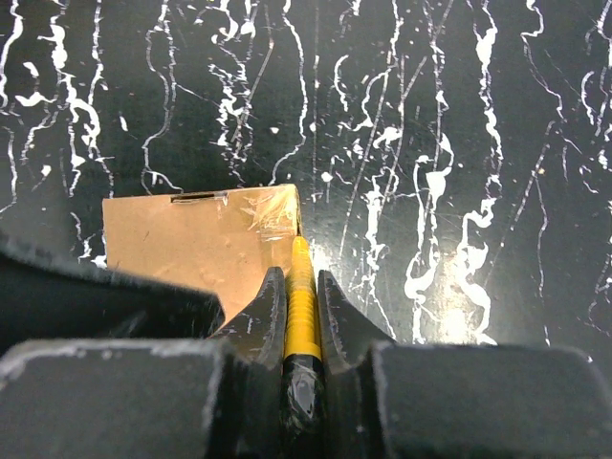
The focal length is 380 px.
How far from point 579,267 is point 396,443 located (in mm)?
318

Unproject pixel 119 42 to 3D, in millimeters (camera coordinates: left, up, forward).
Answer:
(130, 130, 253)

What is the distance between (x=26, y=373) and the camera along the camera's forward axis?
0.108 feet

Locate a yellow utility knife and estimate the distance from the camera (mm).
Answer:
(300, 251), 168 mm

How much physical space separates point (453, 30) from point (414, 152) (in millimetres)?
97

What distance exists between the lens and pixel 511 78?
27.7 cm

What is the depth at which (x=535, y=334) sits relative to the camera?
0.911 feet

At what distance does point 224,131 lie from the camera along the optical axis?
259mm

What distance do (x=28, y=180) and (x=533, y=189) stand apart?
0.357 meters

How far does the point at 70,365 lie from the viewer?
0.109 ft

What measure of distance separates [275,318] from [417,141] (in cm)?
21.4

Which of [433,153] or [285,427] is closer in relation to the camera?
[285,427]

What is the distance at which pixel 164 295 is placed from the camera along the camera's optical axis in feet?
0.388

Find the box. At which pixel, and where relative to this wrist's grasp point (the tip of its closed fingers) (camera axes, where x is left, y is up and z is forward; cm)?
[191,249], offset (6.0, 1.1, 4.8)

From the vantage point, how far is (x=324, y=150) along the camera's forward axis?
0.868 feet

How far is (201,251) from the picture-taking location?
197 millimetres

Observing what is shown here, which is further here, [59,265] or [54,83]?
[54,83]

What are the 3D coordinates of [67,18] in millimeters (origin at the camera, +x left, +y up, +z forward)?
(164, 145, 250)
